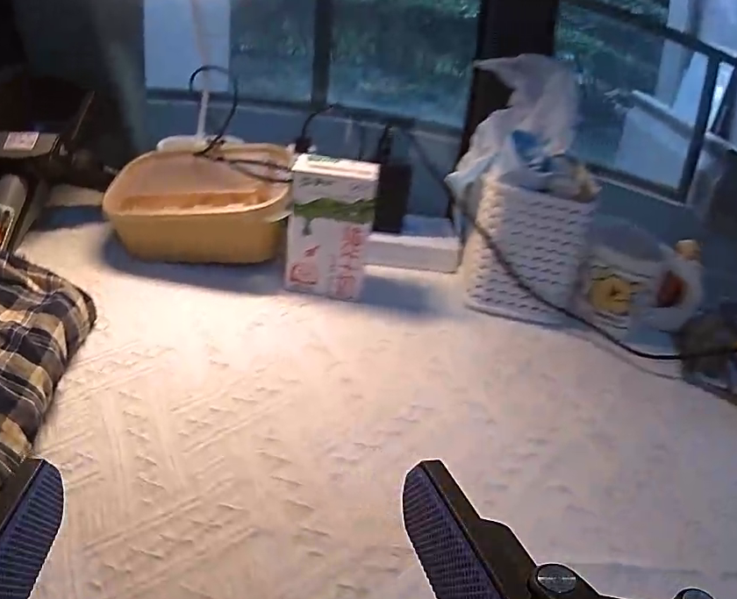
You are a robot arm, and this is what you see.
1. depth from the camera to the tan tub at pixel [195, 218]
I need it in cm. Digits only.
41.4
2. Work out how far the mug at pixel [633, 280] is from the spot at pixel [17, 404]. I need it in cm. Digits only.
47.3
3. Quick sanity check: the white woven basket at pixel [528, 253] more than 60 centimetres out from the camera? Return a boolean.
False
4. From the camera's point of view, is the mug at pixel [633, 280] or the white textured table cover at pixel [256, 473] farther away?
mug
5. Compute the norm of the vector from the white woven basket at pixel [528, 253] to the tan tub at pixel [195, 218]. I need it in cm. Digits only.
27.3
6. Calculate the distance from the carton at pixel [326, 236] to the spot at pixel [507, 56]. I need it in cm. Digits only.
26.6
